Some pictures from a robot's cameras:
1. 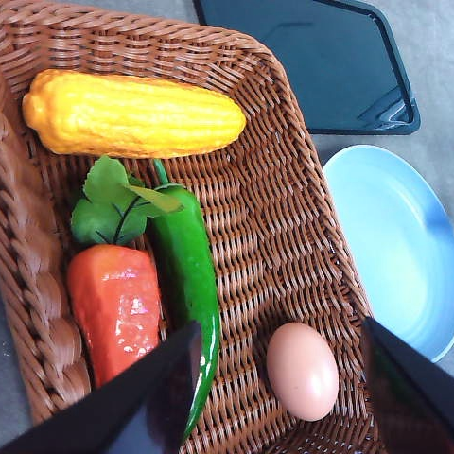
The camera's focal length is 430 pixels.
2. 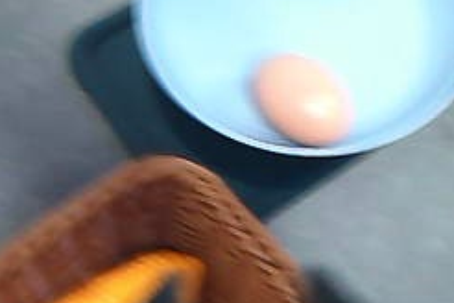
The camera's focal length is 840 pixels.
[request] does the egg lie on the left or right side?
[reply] right
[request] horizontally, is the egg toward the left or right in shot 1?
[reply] right
